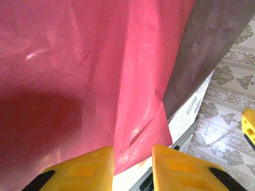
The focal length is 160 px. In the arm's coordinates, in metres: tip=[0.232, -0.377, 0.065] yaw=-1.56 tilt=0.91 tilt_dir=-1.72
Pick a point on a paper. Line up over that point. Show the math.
Paper: at (79, 59)
Where the gripper would land: (83, 121)
Offset right in the image ≈ 0.008 m (measured in the arm's xy plane; from this camera angle, the point appears left of the landing spot)
Offset up in the image ≈ 0.047 m
Image right, in the arm's axes = (cos(yaw), sin(yaw)) = (cos(-1.56), sin(-1.56)) = (0.011, -1.000)
Image up, in the arm's axes = (-sin(yaw), cos(yaw)) = (1.000, 0.011)
Move = offset right * image right + offset up * image up = 0.008 * (0.011, -1.000) + 0.047 * (1.000, 0.011) = (0.047, -0.007) m
New position = tip + move = (0.232, -0.377) + (0.047, -0.007) = (0.279, -0.384) m
Distance to move = sqrt(0.047^2 + (-0.007)^2) = 0.048 m
Lined up already (within 0.02 m)? 0.048 >= 0.02, so no
